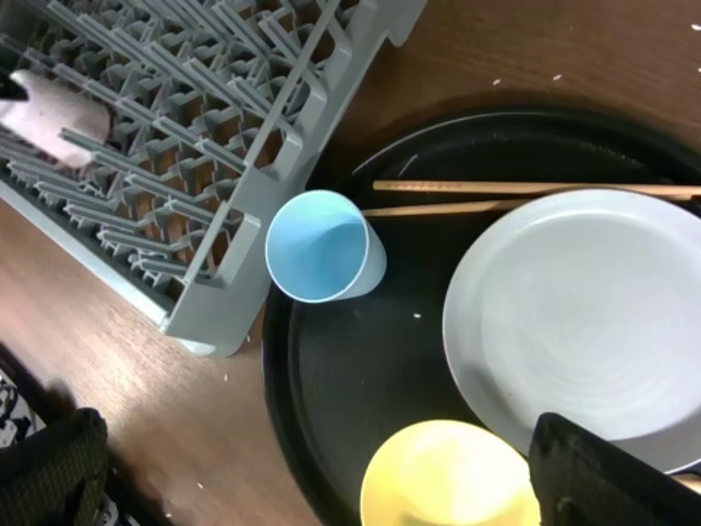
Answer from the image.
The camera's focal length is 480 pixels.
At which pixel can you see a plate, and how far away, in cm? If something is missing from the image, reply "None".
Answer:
x=598, y=336, 33.5 cm
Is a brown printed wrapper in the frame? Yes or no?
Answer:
no
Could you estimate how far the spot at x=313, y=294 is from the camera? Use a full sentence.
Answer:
From where the picture was taken, the spot at x=313, y=294 is about 33.2 cm away.
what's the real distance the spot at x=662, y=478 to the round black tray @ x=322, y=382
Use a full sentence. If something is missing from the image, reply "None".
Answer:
Going straight from the spot at x=662, y=478 to the round black tray @ x=322, y=382 covers 34.3 cm.
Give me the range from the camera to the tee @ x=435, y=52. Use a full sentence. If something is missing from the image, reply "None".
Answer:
None
